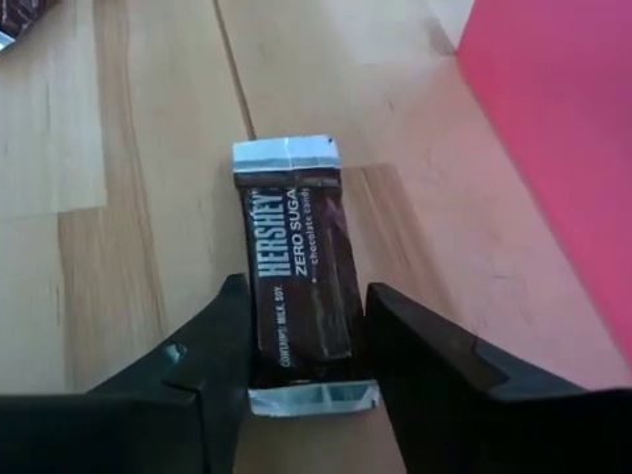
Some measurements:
Looking at this photo, what's the depth of the dark wrapped candy bar seen at x=299, y=285?
(A) 0.468 m
(B) 0.105 m
(C) 0.050 m
(D) 0.221 m
(B) 0.105 m
Looking at this photo, what's the depth of pixel x=603, y=352?
(A) 0.064 m
(B) 0.122 m
(B) 0.122 m
Looking at this photo, what's the depth of pixel x=203, y=108?
(A) 0.134 m
(B) 0.070 m
(C) 0.037 m
(D) 0.019 m
(A) 0.134 m
Looking at this photo, what's the depth of pixel x=481, y=71?
(A) 0.280 m
(B) 0.152 m
(C) 0.082 m
(D) 0.517 m
(B) 0.152 m
